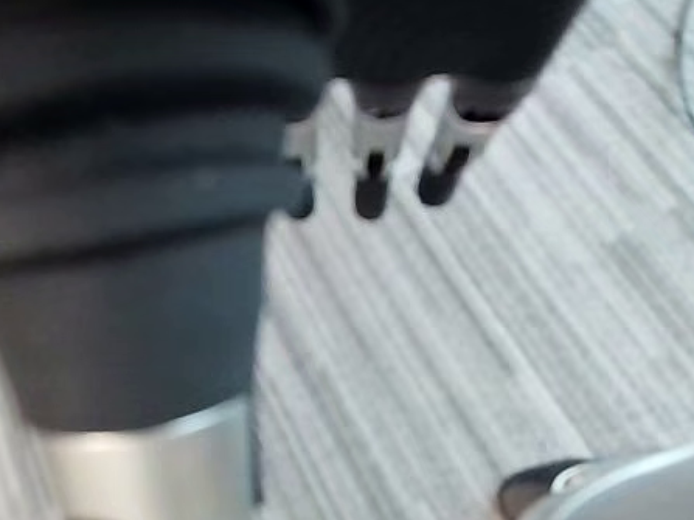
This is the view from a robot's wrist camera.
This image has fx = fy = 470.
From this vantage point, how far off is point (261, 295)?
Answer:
6.7 centimetres.
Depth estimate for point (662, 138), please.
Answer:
59.4 centimetres.
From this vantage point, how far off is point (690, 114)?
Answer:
59.3 centimetres.
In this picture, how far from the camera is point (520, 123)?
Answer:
64.2 centimetres.
